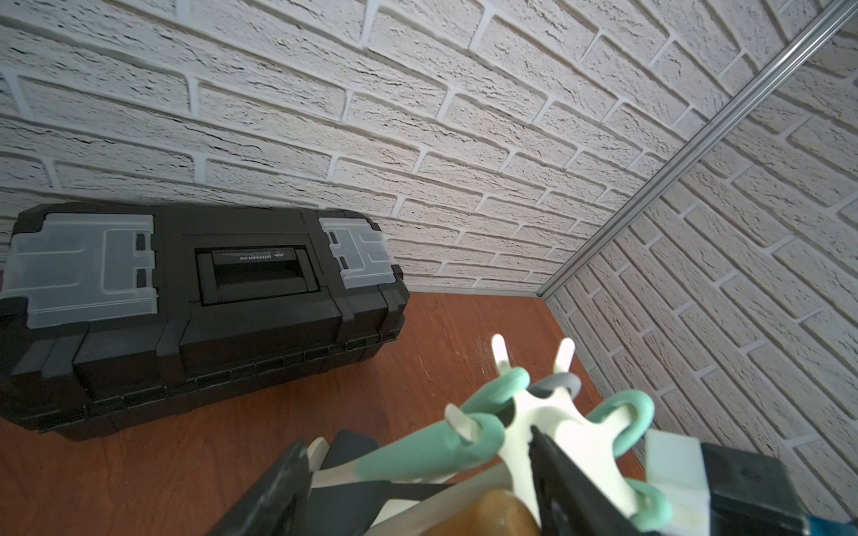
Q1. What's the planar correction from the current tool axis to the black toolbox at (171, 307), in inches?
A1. It's 9.9 inches to the left and 2.9 inches down in the gripper's frame.

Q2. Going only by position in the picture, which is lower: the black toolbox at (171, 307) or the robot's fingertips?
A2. In the picture, the robot's fingertips appear lower than the black toolbox at (171, 307).

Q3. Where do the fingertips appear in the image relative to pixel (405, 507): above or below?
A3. The fingertips appear above pixel (405, 507) in the image.

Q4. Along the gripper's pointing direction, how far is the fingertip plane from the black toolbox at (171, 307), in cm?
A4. Approx. 19.3 centimetres.

